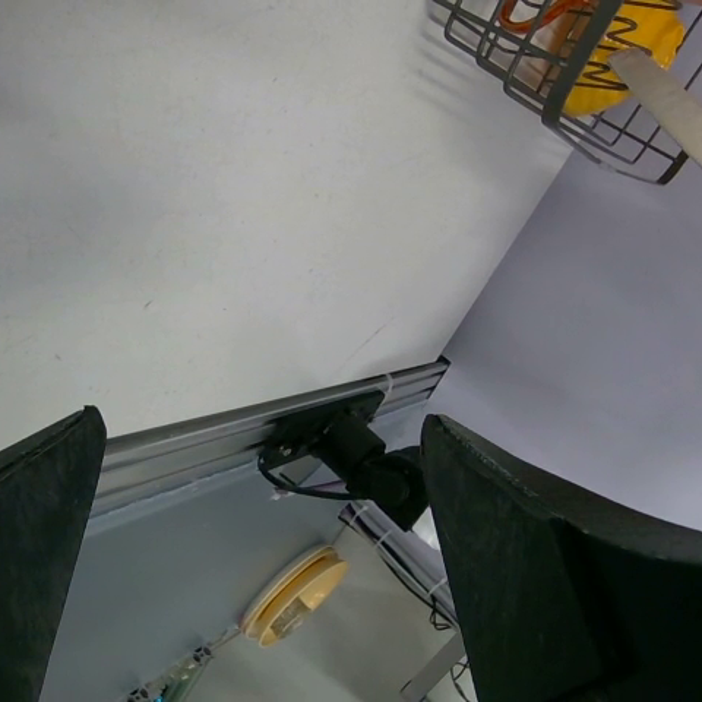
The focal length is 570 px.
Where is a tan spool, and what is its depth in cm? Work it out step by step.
Position in the image: (303, 585)
Edge pixels: (251, 638), (336, 553)
Apparent size = √((336 - 251)² + (638 - 553)²) = 120 px
Actual size ≈ 19.4 cm
Distance = focal length × actual size / apparent size = 570 × 19.4 / 120 = 92.2 cm
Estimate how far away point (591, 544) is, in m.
0.07
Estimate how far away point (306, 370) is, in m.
0.54
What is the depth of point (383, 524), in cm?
92.9
